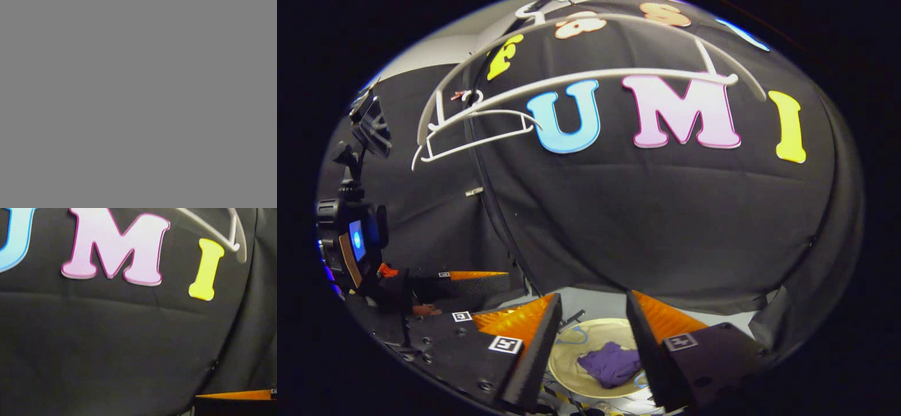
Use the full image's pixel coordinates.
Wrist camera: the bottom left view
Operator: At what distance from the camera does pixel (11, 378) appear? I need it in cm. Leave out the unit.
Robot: 53.3
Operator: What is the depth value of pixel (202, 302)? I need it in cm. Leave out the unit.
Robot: 74.3
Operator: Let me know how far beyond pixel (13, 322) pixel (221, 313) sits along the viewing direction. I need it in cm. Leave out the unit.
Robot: 30.4
